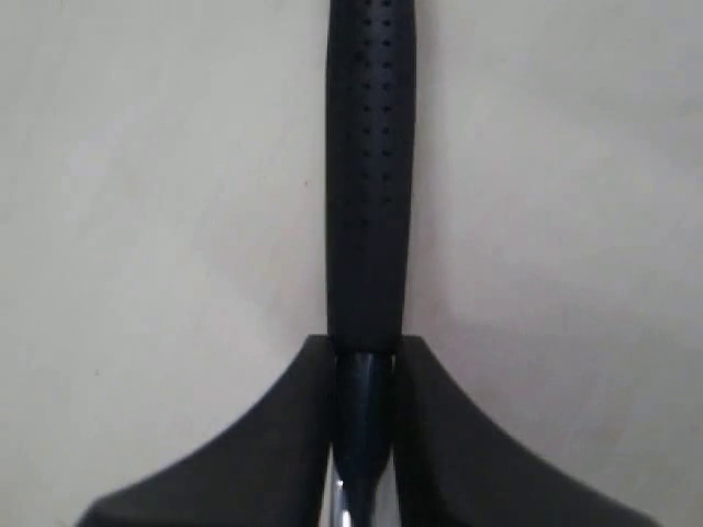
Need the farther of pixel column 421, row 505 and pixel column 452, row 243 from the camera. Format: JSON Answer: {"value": "pixel column 452, row 243"}
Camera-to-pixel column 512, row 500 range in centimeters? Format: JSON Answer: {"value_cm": 6.0}
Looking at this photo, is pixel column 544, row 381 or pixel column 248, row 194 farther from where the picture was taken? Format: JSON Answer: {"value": "pixel column 248, row 194"}
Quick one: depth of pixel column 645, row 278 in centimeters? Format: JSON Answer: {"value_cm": 10.9}
